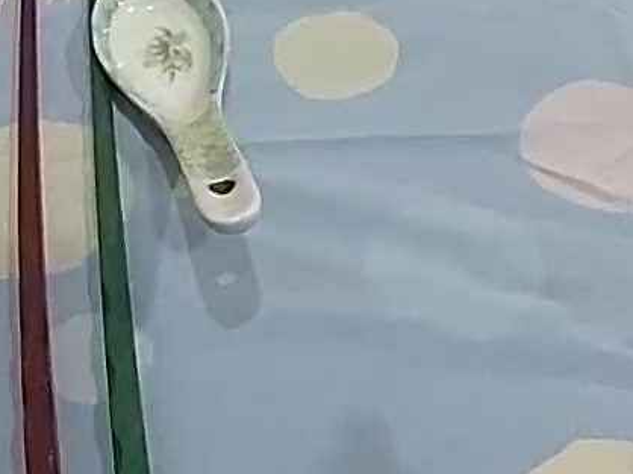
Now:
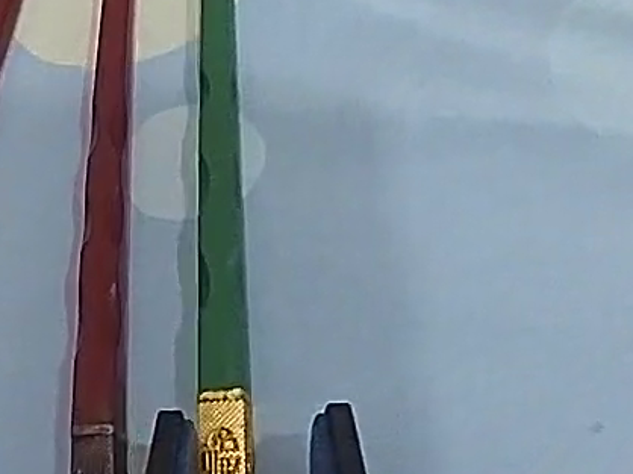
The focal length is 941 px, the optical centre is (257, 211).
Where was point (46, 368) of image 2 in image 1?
out of view
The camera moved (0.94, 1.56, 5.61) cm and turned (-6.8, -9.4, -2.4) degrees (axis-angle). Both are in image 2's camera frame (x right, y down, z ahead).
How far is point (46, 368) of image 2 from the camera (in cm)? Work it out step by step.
Match in image 1: out of view, so can't triangulate
Depth by eye ~ 14.5 cm
